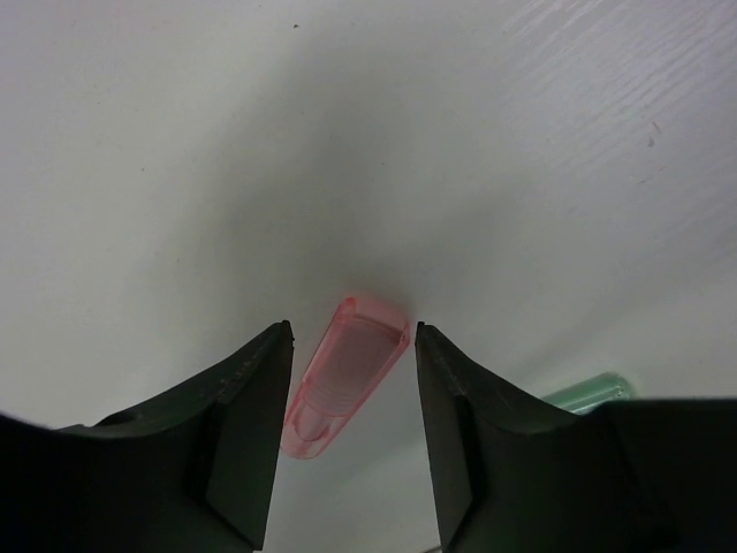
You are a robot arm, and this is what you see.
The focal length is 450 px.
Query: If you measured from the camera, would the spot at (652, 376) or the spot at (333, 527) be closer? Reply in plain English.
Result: In the comparison between the spot at (652, 376) and the spot at (333, 527), the closer to the camera is the spot at (652, 376).
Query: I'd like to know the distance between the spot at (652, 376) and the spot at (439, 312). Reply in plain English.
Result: Going straight from the spot at (652, 376) to the spot at (439, 312) covers 8.3 cm.
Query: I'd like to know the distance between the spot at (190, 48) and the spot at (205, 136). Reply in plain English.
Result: Straight-line distance, the spot at (190, 48) to the spot at (205, 136): 2.3 cm.
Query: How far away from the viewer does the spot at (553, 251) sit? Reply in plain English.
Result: The camera sees the spot at (553, 251) at a depth of 14.1 cm.
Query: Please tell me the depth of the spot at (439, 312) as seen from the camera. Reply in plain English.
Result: Seen from the camera, the spot at (439, 312) lies at a depth of 15.6 cm.
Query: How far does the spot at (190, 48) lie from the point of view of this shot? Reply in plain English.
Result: In this image, the depth of the spot at (190, 48) is roughly 11.8 cm.
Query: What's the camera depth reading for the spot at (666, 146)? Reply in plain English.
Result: The scene depth at the spot at (666, 146) is 12.2 cm.
